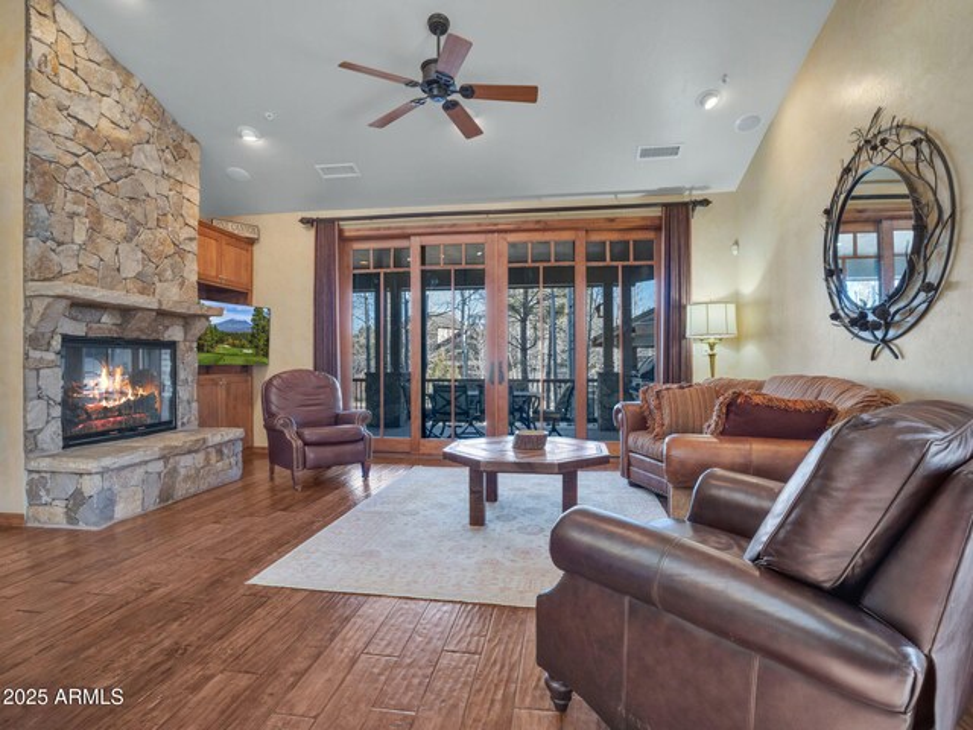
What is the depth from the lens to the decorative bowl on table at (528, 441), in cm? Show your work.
Edges: (512, 440), (547, 440)
True size across the line of sight ~ 22.8 cm
Size in pixels = 547 - 512 = 35 px
Focal length ~ 500 px
Distance from the camera = focal length * true size / size in pixels = 500 * 22.8 / 35 = 325.7 cm
